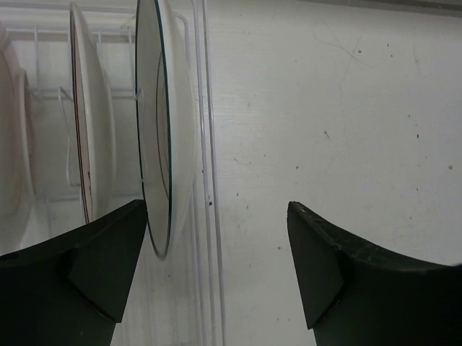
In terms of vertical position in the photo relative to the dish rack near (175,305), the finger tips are further up.
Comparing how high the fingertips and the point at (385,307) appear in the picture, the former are higher.
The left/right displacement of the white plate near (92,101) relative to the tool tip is 6.7 cm left.
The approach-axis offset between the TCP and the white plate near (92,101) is 4.4 cm.
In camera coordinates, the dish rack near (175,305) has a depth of 33.2 cm.
